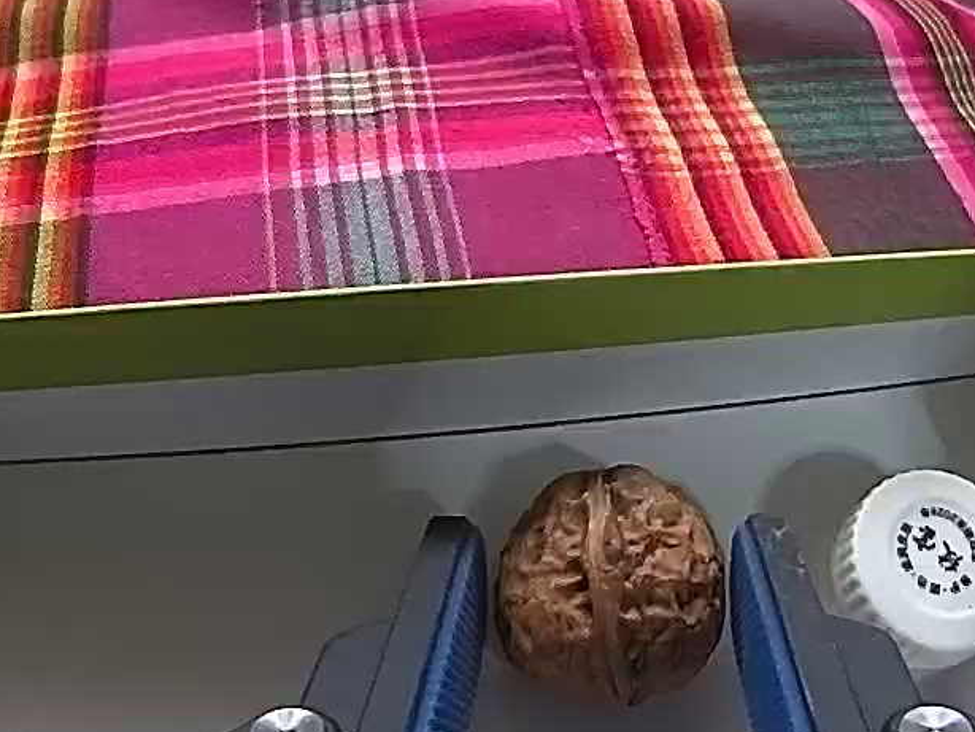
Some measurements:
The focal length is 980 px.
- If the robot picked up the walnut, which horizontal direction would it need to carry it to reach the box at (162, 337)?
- left
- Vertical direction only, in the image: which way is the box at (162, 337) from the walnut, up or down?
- up
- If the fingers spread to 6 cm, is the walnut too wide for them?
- nope
